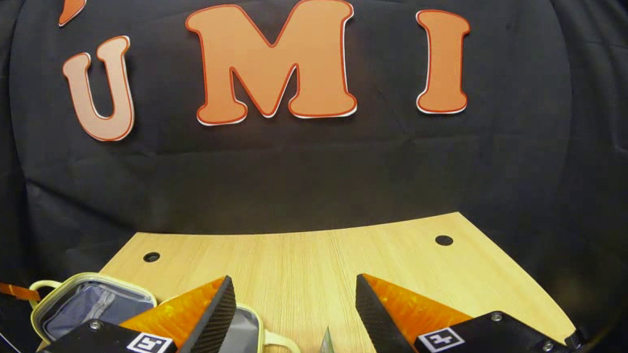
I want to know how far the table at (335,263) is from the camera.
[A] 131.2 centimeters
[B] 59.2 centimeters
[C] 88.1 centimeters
[B] 59.2 centimeters
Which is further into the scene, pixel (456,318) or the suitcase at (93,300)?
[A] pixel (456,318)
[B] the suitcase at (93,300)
[B] the suitcase at (93,300)
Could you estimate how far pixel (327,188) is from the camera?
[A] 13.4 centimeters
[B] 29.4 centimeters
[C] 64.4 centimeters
[C] 64.4 centimeters
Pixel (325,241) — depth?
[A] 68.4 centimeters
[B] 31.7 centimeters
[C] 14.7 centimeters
[A] 68.4 centimeters
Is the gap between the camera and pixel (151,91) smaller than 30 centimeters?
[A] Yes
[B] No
[B] No
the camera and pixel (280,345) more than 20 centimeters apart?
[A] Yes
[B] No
[A] Yes
